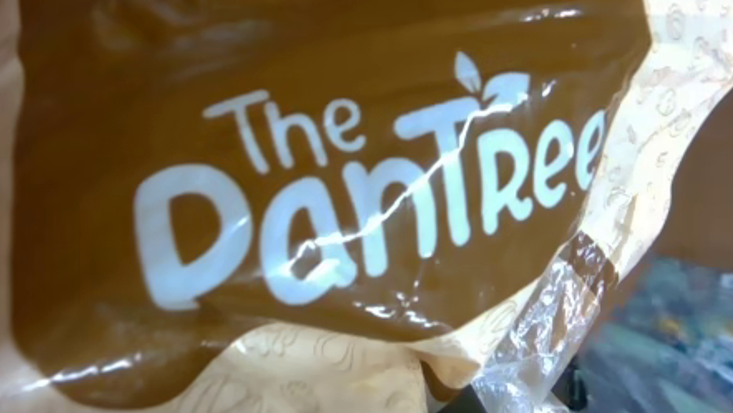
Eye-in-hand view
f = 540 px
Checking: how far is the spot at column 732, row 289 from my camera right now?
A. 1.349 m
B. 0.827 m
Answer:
B
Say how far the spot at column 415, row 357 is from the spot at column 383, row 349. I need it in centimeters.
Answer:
0.5 cm
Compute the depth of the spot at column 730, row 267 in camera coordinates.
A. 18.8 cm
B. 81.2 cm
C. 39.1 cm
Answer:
B
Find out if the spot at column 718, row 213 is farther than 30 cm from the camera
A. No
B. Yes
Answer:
B
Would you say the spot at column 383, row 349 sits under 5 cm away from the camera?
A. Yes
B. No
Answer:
B
